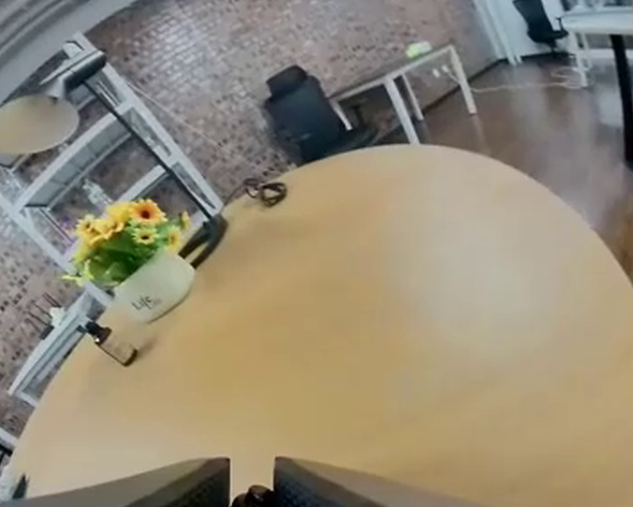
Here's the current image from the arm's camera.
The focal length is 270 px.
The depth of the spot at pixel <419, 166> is 13 in.
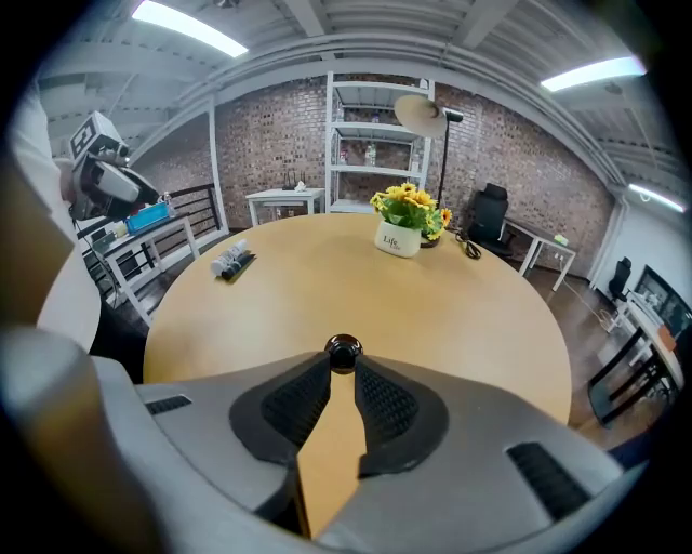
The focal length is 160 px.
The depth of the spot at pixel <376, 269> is 14 in.
